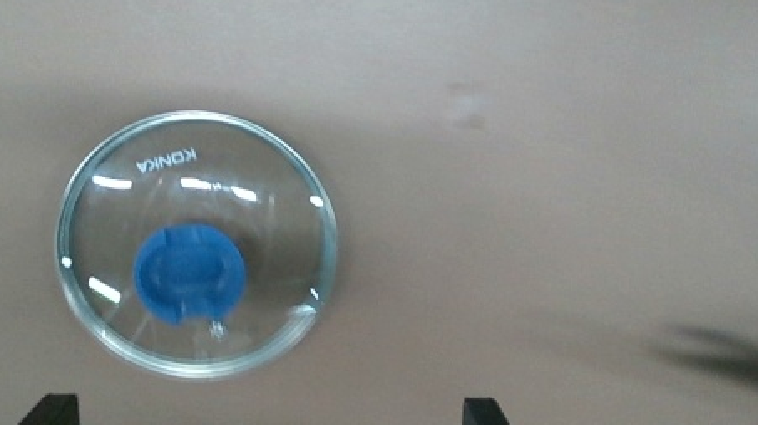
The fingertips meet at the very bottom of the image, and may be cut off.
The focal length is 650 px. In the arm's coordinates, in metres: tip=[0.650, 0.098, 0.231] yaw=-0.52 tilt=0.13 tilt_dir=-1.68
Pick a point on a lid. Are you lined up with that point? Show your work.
Lid: at (196, 228)
Spot straight below the gripper: (276, 180)
Error right in the image: about -0.050 m
Error up in the image: about -0.025 m
Image right, in the arm's axes = (cos(yaw), sin(yaw)) = (cos(-0.52), sin(-0.52)) = (0.868, -0.497)
Image up, in the arm's axes = (-sin(yaw), cos(yaw)) = (0.497, 0.868)
Move = error right * image right + error up * image up = -0.050 * (0.868, -0.497) + (-0.025) * (0.497, 0.868) = (-0.056, 0.003) m
New position = tip + move = (0.650, 0.098) + (-0.056, 0.003) = (0.594, 0.101) m
Length of the move = sqrt((-0.056)^2 + 0.003^2) = 0.056 m
Lined up (within 0.02 m)? 0.056 >= 0.02, so no
